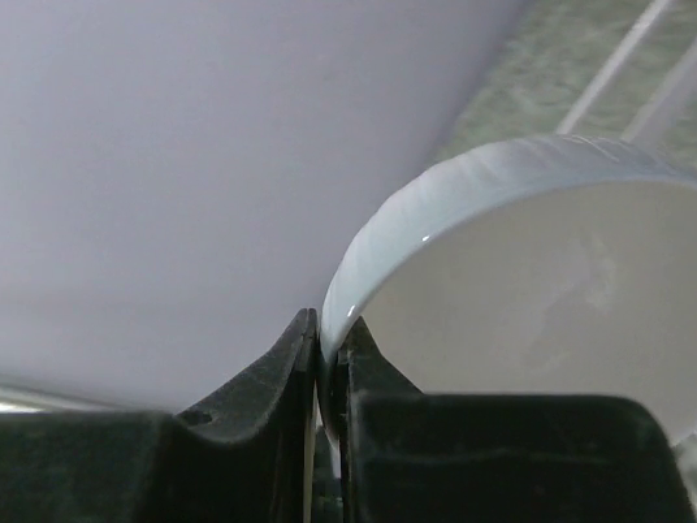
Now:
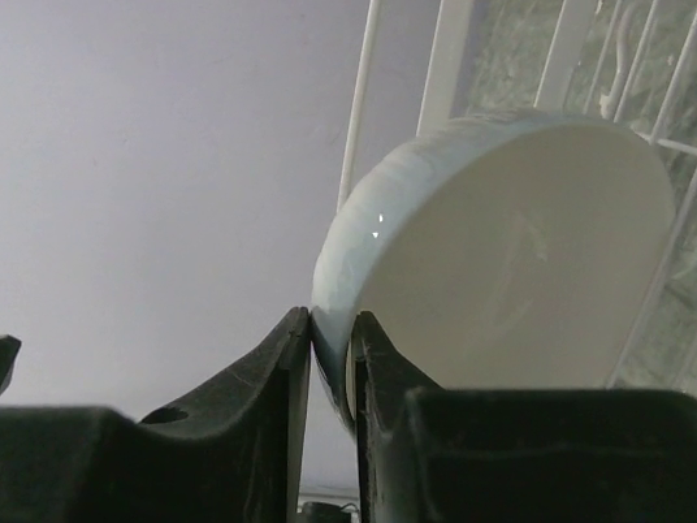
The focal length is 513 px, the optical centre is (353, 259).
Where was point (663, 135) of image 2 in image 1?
out of view
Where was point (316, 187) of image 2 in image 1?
[300, 120]
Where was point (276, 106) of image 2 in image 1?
[284, 16]
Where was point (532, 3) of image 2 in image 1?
[620, 20]
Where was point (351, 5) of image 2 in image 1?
out of view
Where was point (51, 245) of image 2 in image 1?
out of view
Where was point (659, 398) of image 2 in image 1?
on the gripper
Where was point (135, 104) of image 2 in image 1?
out of view
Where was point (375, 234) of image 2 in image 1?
moved
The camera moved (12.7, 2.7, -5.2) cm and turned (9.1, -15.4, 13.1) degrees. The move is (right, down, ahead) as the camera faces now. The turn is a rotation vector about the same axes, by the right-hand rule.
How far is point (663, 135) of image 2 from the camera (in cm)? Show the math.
Same point in image 1: out of view, so can't triangulate
Depth ≈ 23.3 cm
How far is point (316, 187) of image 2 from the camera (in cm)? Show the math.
Same point in image 1: (300, 120)
Lens distortion: small
Without the rotation = (300, 120) rotated by (-9.1, 15.4, -13.1) degrees = (417, 204)
Disparity in x = 417 - 316 = 101 px
Pixels from centre = 417 - 353 = 64 px
Depth = (focal length * move right - pixels from centre * move ahead) / disparity = (513 * 12.7 - 64 * (-5.2)) / 101 = (6515.1 - (-332.8)) / 101 = 6847.9 / 101 = 67.8 cm
